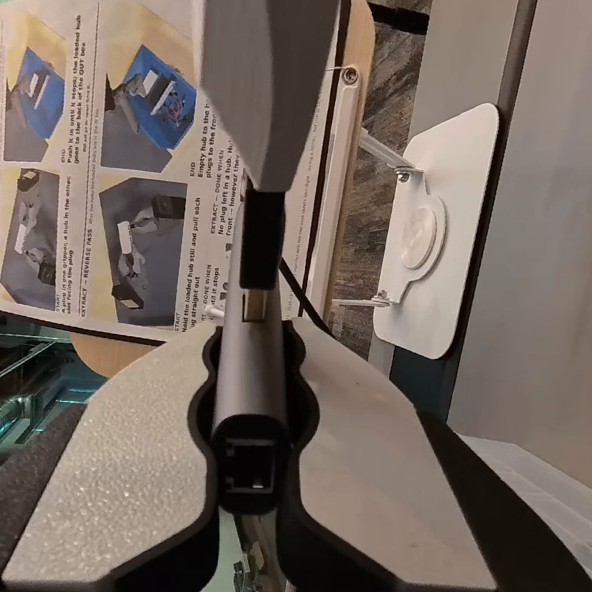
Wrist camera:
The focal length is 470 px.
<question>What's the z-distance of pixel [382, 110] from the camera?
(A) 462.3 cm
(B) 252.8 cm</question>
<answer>B</answer>
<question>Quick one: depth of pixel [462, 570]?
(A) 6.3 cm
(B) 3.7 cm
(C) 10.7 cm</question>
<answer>A</answer>
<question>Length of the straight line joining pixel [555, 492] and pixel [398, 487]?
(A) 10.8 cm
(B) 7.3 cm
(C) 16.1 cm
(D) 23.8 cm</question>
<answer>D</answer>
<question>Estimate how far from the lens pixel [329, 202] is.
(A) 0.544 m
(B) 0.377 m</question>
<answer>B</answer>
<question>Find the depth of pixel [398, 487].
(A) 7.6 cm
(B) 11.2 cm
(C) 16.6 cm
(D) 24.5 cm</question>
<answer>A</answer>
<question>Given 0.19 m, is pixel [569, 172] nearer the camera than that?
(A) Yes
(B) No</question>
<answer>B</answer>
